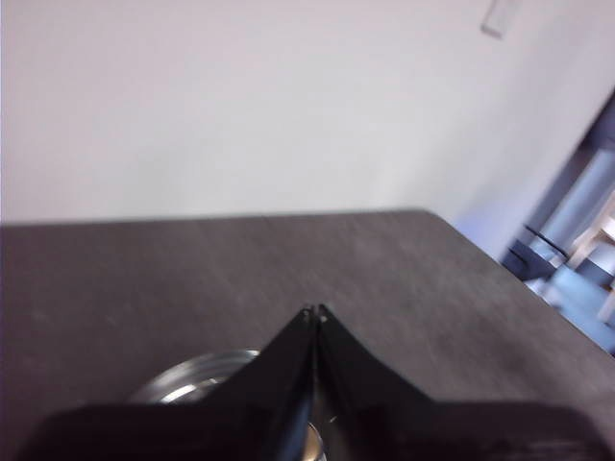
1. State how much farther from the camera point (294, 116) is than point (138, 279). (Unit: cm) Format: JSON
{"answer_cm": 18.3}
2. Determine whether point (474, 36) or point (500, 87) is closer to the camera. Format: JSON
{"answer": "point (474, 36)"}
3. What is the depth value of point (20, 280) in cm? Format: JSON
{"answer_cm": 58.3}
4. Compare the depth of point (140, 295) and point (470, 272); which is closer to the camera? Format: JSON
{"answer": "point (140, 295)"}
5. How far off is point (470, 272) from point (474, 36) in cm? Format: JSON
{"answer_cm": 50.4}
6. Say how far point (20, 280) is from point (294, 116). (Unit: cm) Format: JSON
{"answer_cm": 51.1}
7. what is distance between point (140, 295) and point (500, 87)
(Unit: cm) Format: JSON
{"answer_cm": 92.6}
